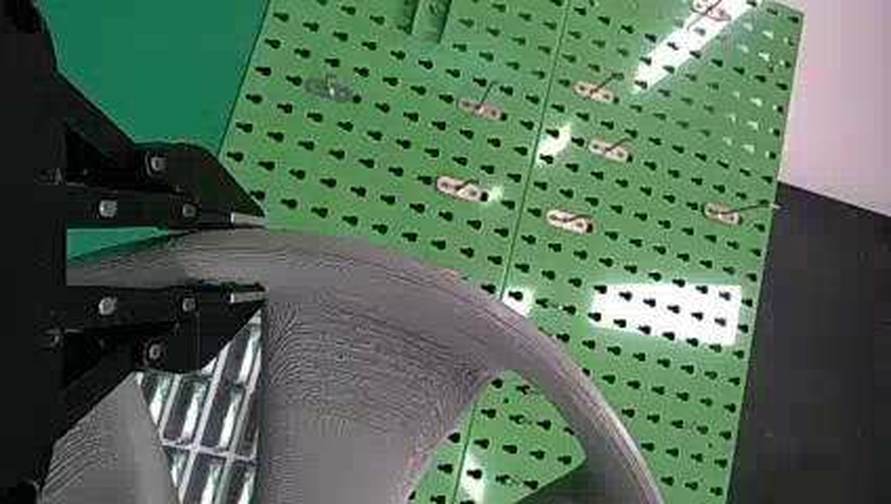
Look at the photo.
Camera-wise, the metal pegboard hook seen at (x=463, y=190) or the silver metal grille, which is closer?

The silver metal grille.

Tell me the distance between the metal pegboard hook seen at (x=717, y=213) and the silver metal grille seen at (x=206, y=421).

34.8 inches.

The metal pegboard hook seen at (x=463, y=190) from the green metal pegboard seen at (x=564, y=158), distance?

7.6 inches.

